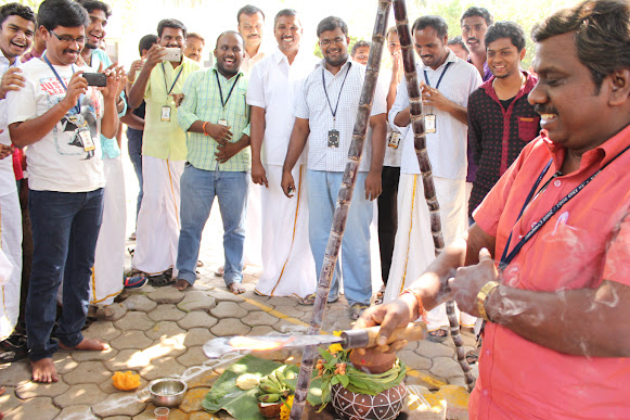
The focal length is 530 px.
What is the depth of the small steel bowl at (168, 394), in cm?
356.8
